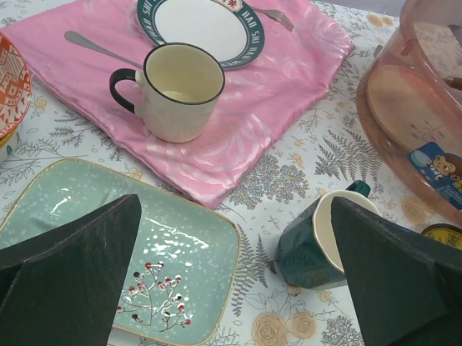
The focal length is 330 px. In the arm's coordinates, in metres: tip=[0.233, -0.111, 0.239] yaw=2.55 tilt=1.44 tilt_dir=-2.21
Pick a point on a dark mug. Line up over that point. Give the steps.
Dark mug: pixel (308, 258)
Where the gripper would land: (165, 290)
Offset right in the image ≈ 0.114 m
Offset up in the image ≈ 0.021 m
Image right, in the arm's axes = (cos(yaw), sin(yaw)) = (cos(2.55), sin(2.55)) = (-0.830, 0.558)
Image up, in the arm's axes = (-sin(yaw), cos(yaw)) = (-0.558, -0.830)
Move = offset right * image right + offset up * image up = 0.114 * (-0.830, 0.558) + 0.021 * (-0.558, -0.830) = (-0.106, 0.046) m
New position = tip + move = (0.233, -0.111) + (-0.106, 0.046) = (0.127, -0.065) m
Length of the move = sqrt((-0.106)^2 + 0.046^2) = 0.116 m
Lined up already (within 0.02 m)? 0.116 >= 0.02, so no
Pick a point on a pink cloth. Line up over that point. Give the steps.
Pink cloth: pixel (269, 92)
Where the gripper would land: (165, 290)
Offset right in the image ≈ 0.119 m
Offset up in the image ≈ 0.286 m
Image right, in the arm's axes = (cos(yaw), sin(yaw)) = (cos(2.55), sin(2.55)) = (-0.830, 0.558)
Image up, in the arm's axes = (-sin(yaw), cos(yaw)) = (-0.558, -0.830)
Move = offset right * image right + offset up * image up = 0.119 * (-0.830, 0.558) + 0.286 * (-0.558, -0.830) = (-0.258, -0.171) m
New position = tip + move = (0.233, -0.111) + (-0.258, -0.171) = (-0.025, -0.282) m
Length of the move = sqrt((-0.258)^2 + (-0.171)^2) = 0.310 m
Lined up already (within 0.02 m)? 0.310 >= 0.02, so no
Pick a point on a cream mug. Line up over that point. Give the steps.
Cream mug: pixel (180, 80)
Where the gripper would land: (165, 290)
Offset right in the image ≈ -0.016 m (measured in the arm's xy plane; from this camera angle, the point appears right of the landing spot)
Offset up in the image ≈ 0.243 m
Image right, in the arm's axes = (cos(yaw), sin(yaw)) = (cos(2.55), sin(2.55)) = (-0.830, 0.558)
Image up, in the arm's axes = (-sin(yaw), cos(yaw)) = (-0.558, -0.830)
Move = offset right * image right + offset up * image up = -0.016 * (-0.830, 0.558) + 0.243 * (-0.558, -0.830) = (-0.122, -0.211) m
New position = tip + move = (0.233, -0.111) + (-0.122, -0.211) = (0.111, -0.322) m
Length of the move = sqrt((-0.122)^2 + (-0.211)^2) = 0.244 m
Lined up already (within 0.02 m)? 0.244 >= 0.02, so no
